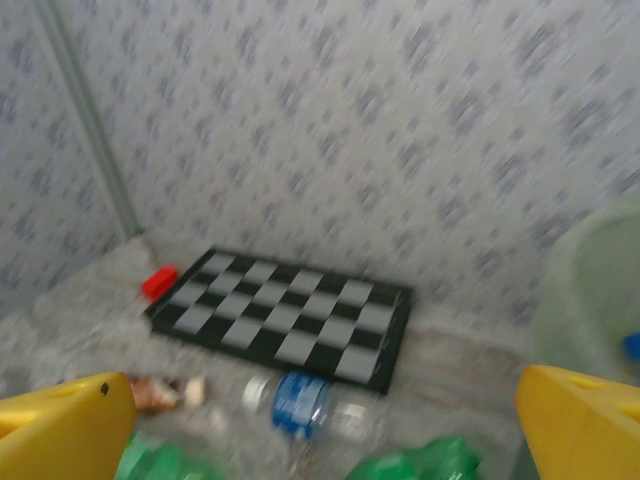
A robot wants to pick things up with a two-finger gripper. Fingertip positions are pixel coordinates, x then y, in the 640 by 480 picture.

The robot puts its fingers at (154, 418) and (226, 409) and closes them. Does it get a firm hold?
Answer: No

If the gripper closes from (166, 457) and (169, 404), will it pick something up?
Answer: No

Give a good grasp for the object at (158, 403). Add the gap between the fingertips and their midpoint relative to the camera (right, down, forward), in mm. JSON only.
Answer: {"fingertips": [[137, 404], [211, 397]], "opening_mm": 89, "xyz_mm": [-176, 193, 466]}

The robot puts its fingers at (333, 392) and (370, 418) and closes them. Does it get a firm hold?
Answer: No

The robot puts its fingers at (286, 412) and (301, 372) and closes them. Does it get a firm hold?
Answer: No

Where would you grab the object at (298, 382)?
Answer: [[286, 435], [317, 377]]

